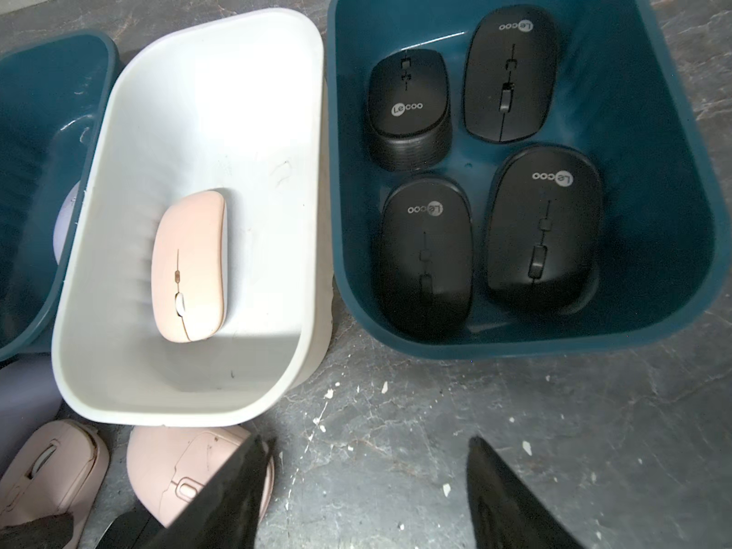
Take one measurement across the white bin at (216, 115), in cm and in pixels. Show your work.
True span ~ 24.3 cm
Opposite edges: (190, 425), (197, 26)
Span in the image = sqrt((197 - 190)**2 + (425 - 26)**2) = 399 px
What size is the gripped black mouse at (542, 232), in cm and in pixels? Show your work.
True span ~ 8.9 cm
Opposite edges: (527, 309), (559, 147)
Span in the image = sqrt((559 - 527)**2 + (309 - 147)**2) = 165 px
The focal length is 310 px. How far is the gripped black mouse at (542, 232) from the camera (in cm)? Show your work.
Distance = focal length * true span / span in the image = 310 * 8.9 / 165 = 16.7 cm
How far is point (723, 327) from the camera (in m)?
0.167
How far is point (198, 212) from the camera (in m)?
0.232
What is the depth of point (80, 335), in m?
0.186
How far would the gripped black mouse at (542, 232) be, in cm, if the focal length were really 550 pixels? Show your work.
Distance = focal length * true span / span in the image = 550 * 8.9 / 165 = 29.7 cm
